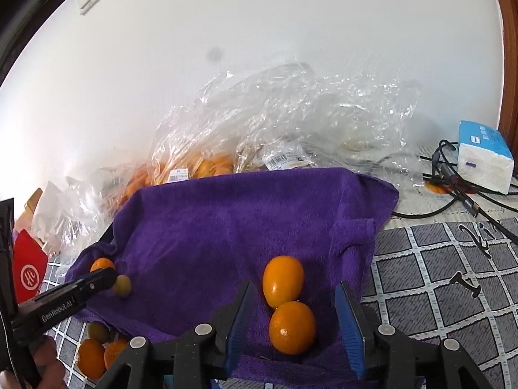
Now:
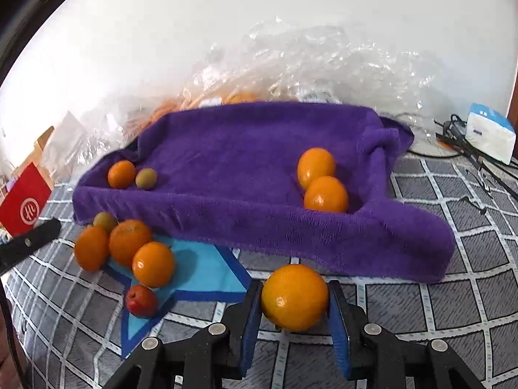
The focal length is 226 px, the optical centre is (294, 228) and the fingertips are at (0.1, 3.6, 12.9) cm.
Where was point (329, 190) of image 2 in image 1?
[295, 319]
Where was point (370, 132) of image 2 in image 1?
[342, 222]
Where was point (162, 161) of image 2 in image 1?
[138, 252]
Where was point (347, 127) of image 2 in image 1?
[319, 200]
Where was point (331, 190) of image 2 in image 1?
[298, 319]
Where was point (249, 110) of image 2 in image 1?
[215, 185]
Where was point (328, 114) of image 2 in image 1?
[298, 182]
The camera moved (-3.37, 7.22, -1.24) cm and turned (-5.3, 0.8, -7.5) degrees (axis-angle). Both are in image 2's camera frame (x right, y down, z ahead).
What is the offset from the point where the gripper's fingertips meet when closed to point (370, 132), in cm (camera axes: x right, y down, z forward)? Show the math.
In image 1: (342, 222)
Lens distortion: too large to triangulate
Estimated depth ≈ 18.1 cm
Right of the camera ≈ 6.8 cm
Down from the camera ≈ -8.6 cm
Offset = (right, down, depth) - fingertips = (6.8, -8.6, 18.1) - (0.1, 3.6, 12.9) = (6.7, -12.2, 5.2) cm
Is that point where the fingertips would close? no
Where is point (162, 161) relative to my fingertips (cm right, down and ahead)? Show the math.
In image 1: (138, 252)
Lens distortion: too large to triangulate
Estimated depth ≈ 25.2 cm
Right of the camera ≈ -17.5 cm
Down from the camera ≈ -8.9 cm
Offset = (right, down, depth) - fingertips = (-17.5, -8.9, 25.2) - (0.1, 3.6, 12.9) = (-17.6, -12.5, 12.3) cm
Is that point where the fingertips would close? no
